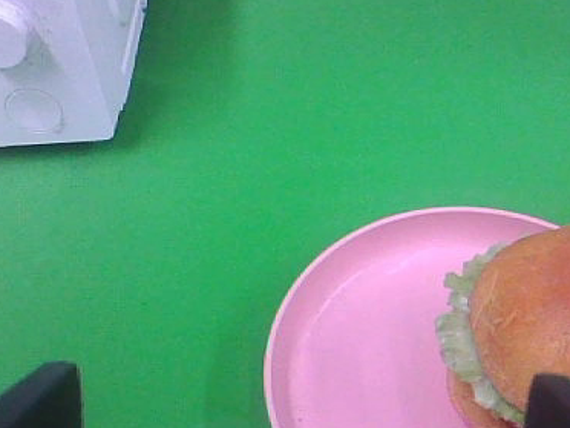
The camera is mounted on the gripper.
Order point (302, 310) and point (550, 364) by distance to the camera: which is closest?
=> point (550, 364)
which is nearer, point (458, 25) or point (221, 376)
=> point (221, 376)
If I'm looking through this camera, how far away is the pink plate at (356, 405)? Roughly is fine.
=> 38cm
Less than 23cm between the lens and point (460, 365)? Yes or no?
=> no
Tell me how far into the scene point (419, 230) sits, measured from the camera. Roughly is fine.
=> 44cm
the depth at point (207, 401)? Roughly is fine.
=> 39cm
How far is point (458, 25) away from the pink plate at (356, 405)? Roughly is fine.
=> 35cm
